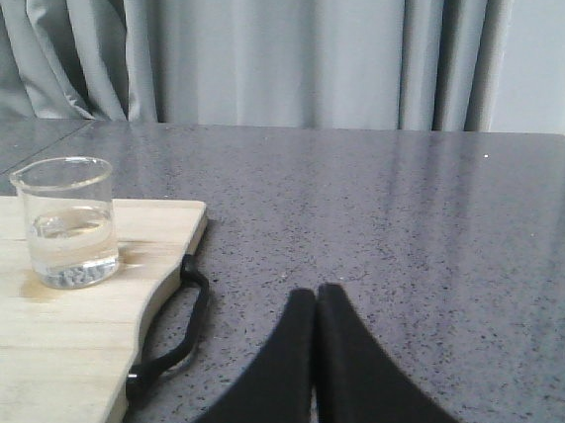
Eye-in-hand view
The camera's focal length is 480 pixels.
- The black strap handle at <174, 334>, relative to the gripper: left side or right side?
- left
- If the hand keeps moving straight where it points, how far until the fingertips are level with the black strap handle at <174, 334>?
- 12.0 cm
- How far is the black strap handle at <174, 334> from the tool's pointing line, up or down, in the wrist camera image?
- down 9.3 cm
